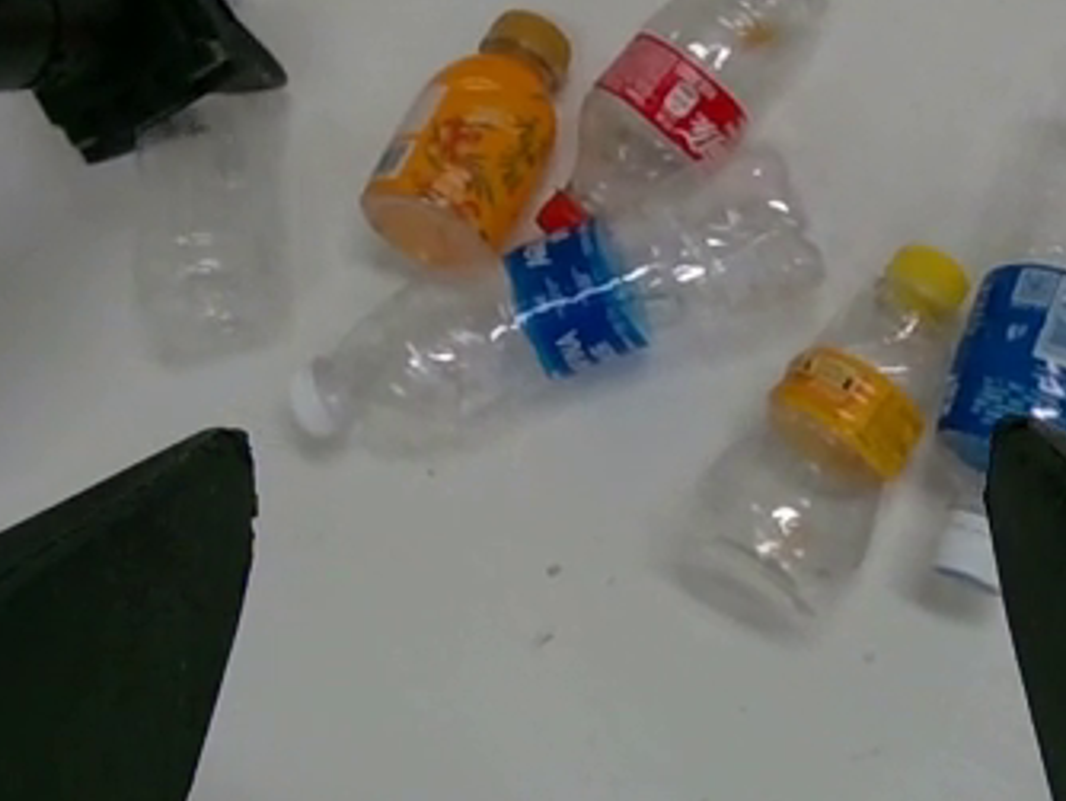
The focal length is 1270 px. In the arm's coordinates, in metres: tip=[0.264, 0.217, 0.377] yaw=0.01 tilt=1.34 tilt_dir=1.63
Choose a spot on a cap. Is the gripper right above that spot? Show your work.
Cap: pixel (923, 276)
Going straight down, the gripper lands at: (854, 758)
Offset right in the image ≈ 0.043 m
Offset up in the image ≈ 0.171 m
Image right, in the arm's axes = (cos(yaw), sin(yaw)) = (cos(0.01), sin(0.01)) = (1.000, 0.010)
Image up, in the arm's axes = (-sin(yaw), cos(yaw)) = (-0.010, 1.000)
Move = offset right × image right + offset up × image up = 0.043 × (1.000, 0.010) + 0.171 × (-0.010, 1.000) = (0.041, 0.171) m
Goal = tip + move = (0.264, 0.217) + (0.041, 0.171) = (0.305, 0.388) m
Length of the move = √(0.041² + 0.171²) = 0.176 m
Lined up (within 0.02 m)? 0.176 ≥ 0.02, so no
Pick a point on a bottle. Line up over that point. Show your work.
Bottle: pixel (668, 110)
Going straight down, the gripper lands at: (854, 758)
Offset right in the image ≈ -0.053 m
Offset up in the image ≈ 0.249 m
Image right, in the arm's axes = (cos(yaw), sin(yaw)) = (cos(0.01), sin(0.01)) = (1.000, 0.010)
Image up, in the arm's axes = (-sin(yaw), cos(yaw)) = (-0.010, 1.000)
Move = offset right × image right + offset up × image up = -0.053 × (1.000, 0.010) + 0.249 × (-0.010, 1.000) = (-0.055, 0.248) m
Goal = tip + move = (0.264, 0.217) + (-0.055, 0.248) = (0.209, 0.465) m
Length of the move = √((-0.055)² + 0.248²) = 0.254 m
Already lined up (within 0.02 m)? 0.254 ≥ 0.02, so no
